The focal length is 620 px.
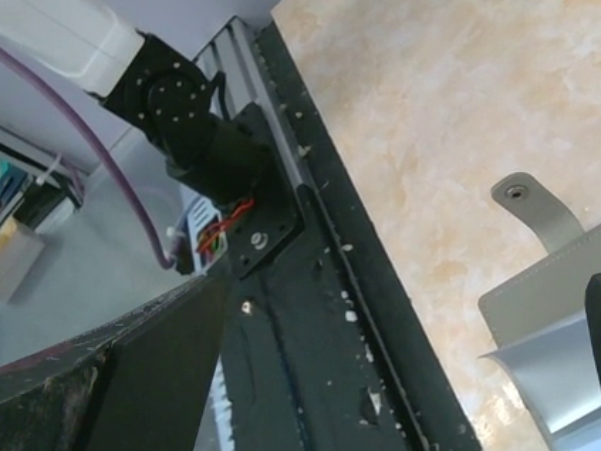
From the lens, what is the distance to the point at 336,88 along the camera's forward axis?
1.757ft

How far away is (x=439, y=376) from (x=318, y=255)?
0.145 metres

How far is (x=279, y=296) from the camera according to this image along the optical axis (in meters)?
0.454

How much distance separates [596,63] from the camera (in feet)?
1.105

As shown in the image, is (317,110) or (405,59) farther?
(317,110)

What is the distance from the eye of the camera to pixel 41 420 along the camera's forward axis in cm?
8.4

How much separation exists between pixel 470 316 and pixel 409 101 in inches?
7.44

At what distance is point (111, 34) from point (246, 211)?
0.167 metres

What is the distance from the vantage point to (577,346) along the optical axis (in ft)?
0.794

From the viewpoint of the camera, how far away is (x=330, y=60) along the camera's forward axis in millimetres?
563

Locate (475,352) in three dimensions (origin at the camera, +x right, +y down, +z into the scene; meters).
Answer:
(0.092, 0.067, 0.316)

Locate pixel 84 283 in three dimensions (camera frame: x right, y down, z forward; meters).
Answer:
(-0.223, 0.061, 0.707)

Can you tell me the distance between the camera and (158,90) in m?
0.455

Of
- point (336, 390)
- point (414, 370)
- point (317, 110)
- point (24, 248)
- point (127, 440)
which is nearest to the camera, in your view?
point (127, 440)

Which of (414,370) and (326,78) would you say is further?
(326,78)

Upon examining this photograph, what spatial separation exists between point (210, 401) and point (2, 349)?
41.9cm

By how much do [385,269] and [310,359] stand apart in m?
0.074

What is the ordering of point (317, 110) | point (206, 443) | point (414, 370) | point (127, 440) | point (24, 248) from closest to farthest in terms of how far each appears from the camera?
point (127, 440) < point (414, 370) < point (206, 443) < point (317, 110) < point (24, 248)

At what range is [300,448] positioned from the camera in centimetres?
37.0

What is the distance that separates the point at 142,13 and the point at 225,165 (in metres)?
0.337

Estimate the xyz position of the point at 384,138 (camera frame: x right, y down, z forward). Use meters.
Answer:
(0.063, -0.065, 0.454)

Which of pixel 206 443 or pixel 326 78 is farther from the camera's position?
pixel 326 78

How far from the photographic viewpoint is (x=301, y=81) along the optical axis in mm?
610
